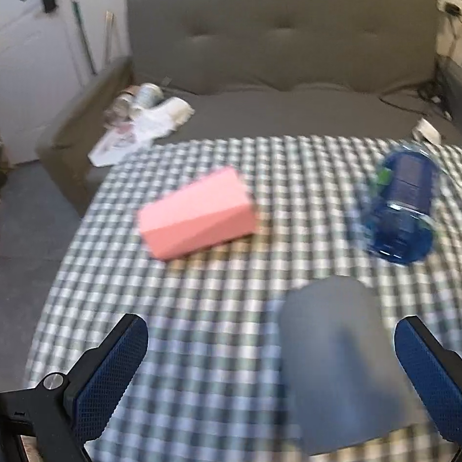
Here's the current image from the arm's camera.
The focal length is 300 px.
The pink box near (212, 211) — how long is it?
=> 3.8 in
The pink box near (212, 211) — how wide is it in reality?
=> 2.2 in
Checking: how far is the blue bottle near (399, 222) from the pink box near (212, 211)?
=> 5.9 in
